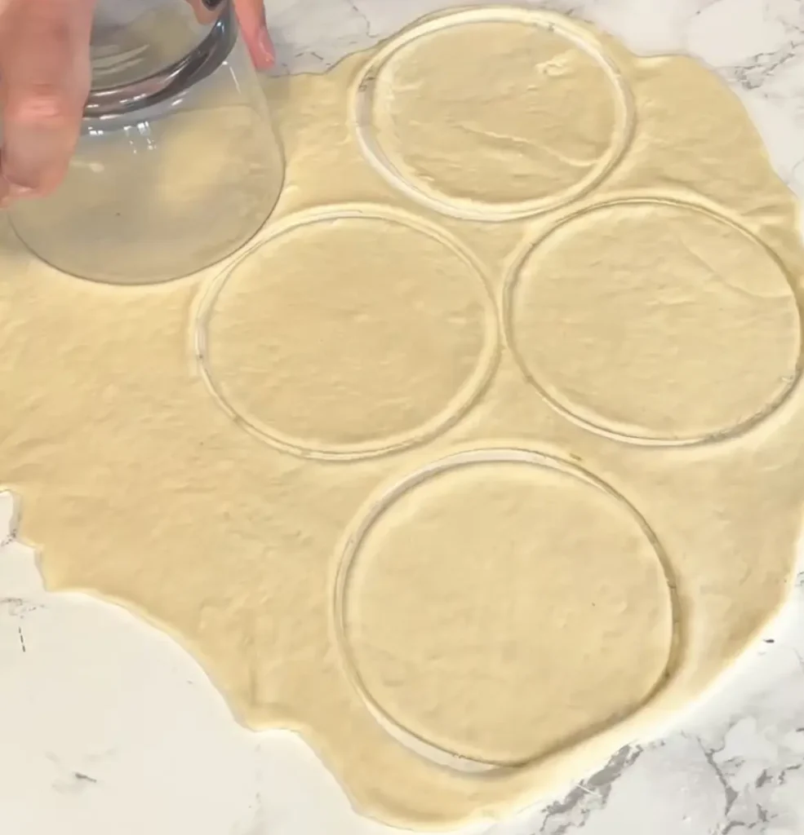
The cut dough round seen at <503, 607> lies at roughly forty-two centimetres from the camera.
The breadth of the cut dough round seen at <503, 607> is about ten centimetres.
